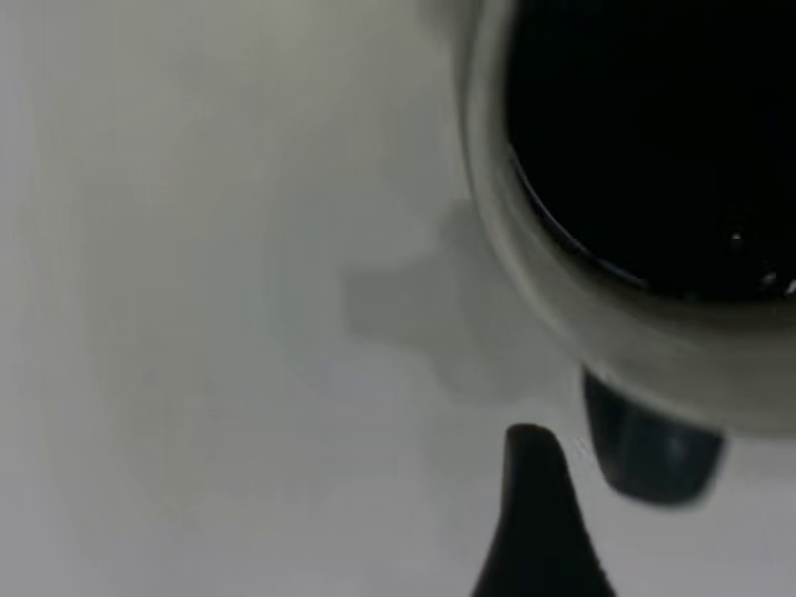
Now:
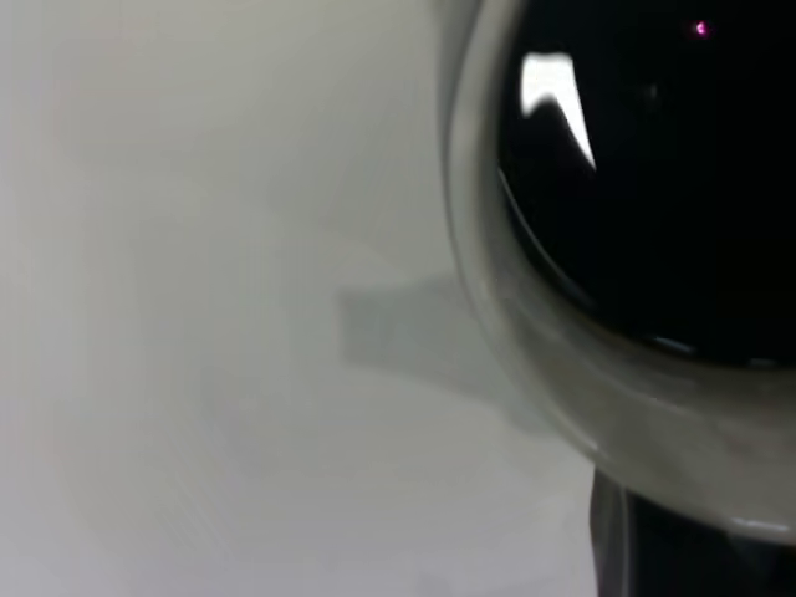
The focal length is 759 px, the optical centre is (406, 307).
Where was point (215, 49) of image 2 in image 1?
out of view
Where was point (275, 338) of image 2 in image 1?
[271, 50]
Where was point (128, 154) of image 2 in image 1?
out of view
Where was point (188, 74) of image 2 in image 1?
out of view
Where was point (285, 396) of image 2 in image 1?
[270, 123]
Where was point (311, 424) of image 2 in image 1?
[292, 162]
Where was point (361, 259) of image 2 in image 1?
out of view
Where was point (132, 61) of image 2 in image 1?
out of view
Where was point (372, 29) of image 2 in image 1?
out of view
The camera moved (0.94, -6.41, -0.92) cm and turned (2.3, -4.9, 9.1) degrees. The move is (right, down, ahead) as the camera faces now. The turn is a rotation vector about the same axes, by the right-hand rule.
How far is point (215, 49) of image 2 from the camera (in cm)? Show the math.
Same point in image 1: out of view, so can't triangulate
Depth by eye: about 18.3 cm
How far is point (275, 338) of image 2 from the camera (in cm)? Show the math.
Same point in image 1: (271, 50)
Lens distortion: small
Without the rotation = (271, 50) rotated by (-2.3, 4.9, -9.1) degrees = (303, 105)
Shift in y = 105 - 338 = -233 px
Pixels from centre = 105 - 307 = -202 px
Depth = (focal length * move down - pixels from centre * move ahead) / shift = (759 * (-6.41) - (-202) * (-0.92)) / (-233) = (-4865.19 - 185.84) / (-233) = -5051.03 / (-233) = 21.7 cm
